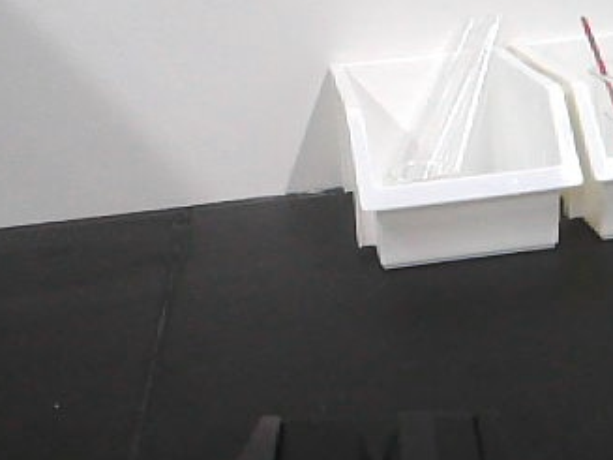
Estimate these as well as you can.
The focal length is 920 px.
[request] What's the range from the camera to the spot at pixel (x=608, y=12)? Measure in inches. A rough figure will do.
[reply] 32 inches
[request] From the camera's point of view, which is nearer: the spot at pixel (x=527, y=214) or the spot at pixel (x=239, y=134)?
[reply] The spot at pixel (x=527, y=214)
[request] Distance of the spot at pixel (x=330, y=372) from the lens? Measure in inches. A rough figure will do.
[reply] 20 inches
